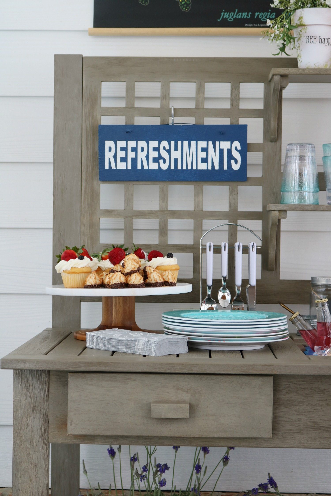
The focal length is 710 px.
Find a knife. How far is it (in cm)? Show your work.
Position in the image: (251, 277)
Edges: (251, 309), (252, 242)
Size in the image = √((252 - 251)² + (309 - 242)²) = 67 px
True size ≈ 15.2 cm
Distance = focal length · true size / size in the image = 710 · 15.2 / 67 = 161.1 cm
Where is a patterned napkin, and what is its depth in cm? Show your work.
Position in the image: (137, 342)
Edges: (86, 338), (186, 345)
Size in the image = √((186 - 86)² + (345 - 338)²) = 100 px
True size ≈ 19.6 cm
Distance = focal length · true size / size in the image = 710 · 19.6 / 100 = 139.2 cm
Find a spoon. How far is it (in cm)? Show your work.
Position in the image: (209, 263)
Edges: (209, 241), (209, 309)
Size in the image = 309 - 241 = 68 px
True size ≈ 15.6 cm
Distance = focal length · true size / size in the image = 710 · 15.6 / 68 = 162.9 cm
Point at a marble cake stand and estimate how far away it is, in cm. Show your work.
Position in the image: (117, 303)
Edges: (47, 294), (191, 290)
Size in the image = √((191 - 47)² + (294 - 290)²) = 144 px
True size ≈ 30.9 cm
Distance = focal length · true size / size in the image = 710 · 30.9 / 144 = 152.4 cm
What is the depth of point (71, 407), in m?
1.337
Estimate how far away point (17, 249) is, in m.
1.872
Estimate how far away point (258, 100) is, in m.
1.830
